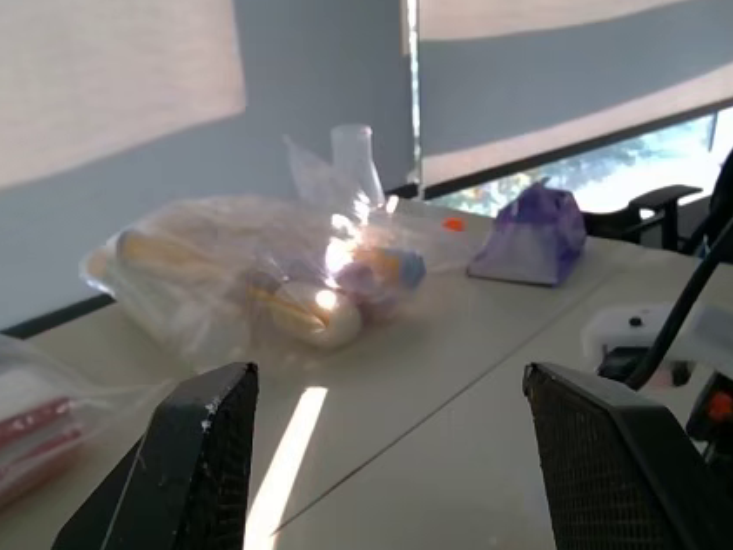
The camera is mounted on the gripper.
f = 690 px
(1) closer one? the spot at column 2, row 86 / the spot at column 51, row 488
a: the spot at column 2, row 86
b: the spot at column 51, row 488
Solution: b: the spot at column 51, row 488
(2) What's the depth of the spot at column 237, row 425 in this frame?
a: 3 inches
b: 1 inch
c: 2 inches
Solution: a: 3 inches
(3) The spot at column 404, row 470 is it farther from camera than the spot at column 721, row 402?
a: Yes
b: No
Solution: a: Yes
(4) How far is the spot at column 216, row 254 from where the picture was taken?
a: 24 inches
b: 12 inches
Solution: a: 24 inches
(5) Depth estimate for the spot at column 26, row 469, please.
a: 16 inches
b: 26 inches
Solution: a: 16 inches
(6) Judging from the image, how far is the spot at column 404, row 470 from the spot at column 26, row 469?
a: 16 inches
b: 10 inches
c: 6 inches
Solution: b: 10 inches
